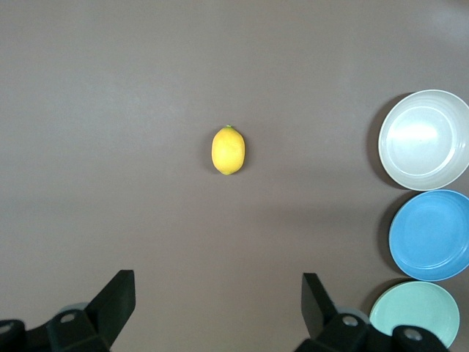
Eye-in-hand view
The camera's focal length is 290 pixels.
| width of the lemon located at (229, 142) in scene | 5.9 centimeters |
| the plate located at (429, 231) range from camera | 59.8 centimeters |
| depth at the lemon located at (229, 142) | 51.0 centimeters |
